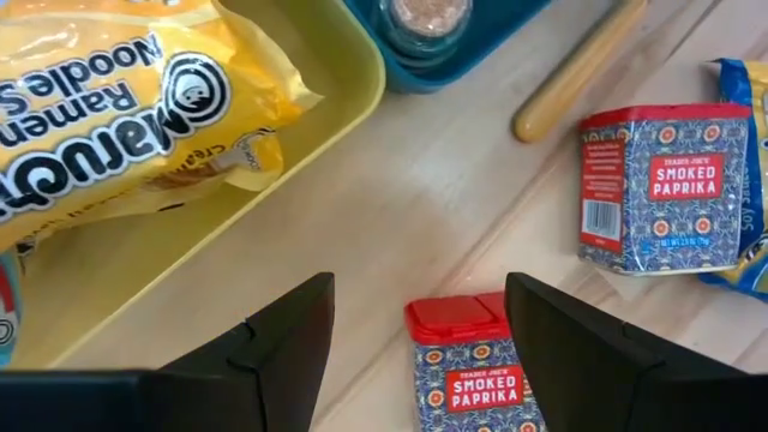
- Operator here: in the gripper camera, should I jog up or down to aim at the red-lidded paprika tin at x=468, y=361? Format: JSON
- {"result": "down"}
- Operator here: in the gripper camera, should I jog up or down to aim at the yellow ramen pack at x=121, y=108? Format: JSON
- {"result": "up"}
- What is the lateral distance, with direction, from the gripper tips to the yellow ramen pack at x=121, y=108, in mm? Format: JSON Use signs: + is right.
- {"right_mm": -92}
